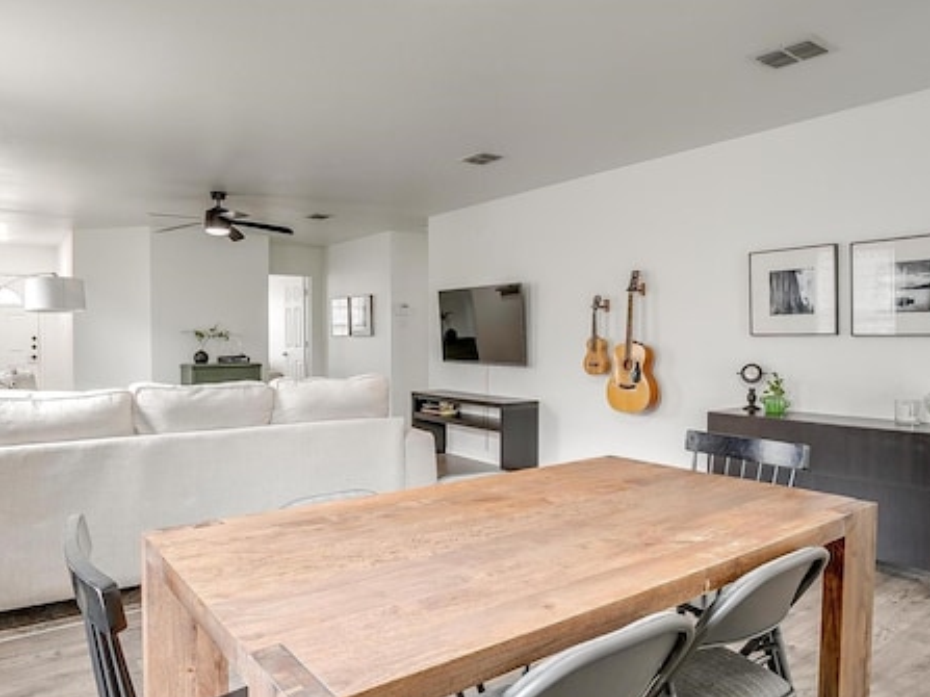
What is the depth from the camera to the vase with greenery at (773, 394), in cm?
381.8
